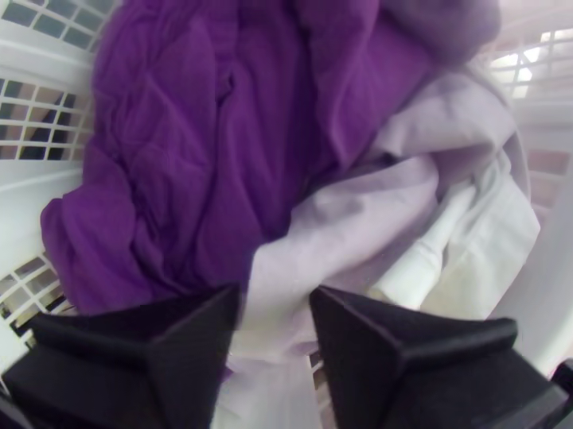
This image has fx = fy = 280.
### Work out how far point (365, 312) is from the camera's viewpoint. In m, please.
Point (365, 312) sits about 0.061 metres away.

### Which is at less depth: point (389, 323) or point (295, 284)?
Point (389, 323), it seems.

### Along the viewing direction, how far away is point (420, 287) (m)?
It's roughly 0.090 metres from the lens.

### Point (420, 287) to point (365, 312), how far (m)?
Somewhere around 0.042 metres.

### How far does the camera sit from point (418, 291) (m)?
The depth is 0.090 metres.

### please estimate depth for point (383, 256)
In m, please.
Close to 0.105 metres.

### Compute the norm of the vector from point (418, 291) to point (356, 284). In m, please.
Roughly 0.026 metres.

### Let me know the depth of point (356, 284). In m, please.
0.107 metres.

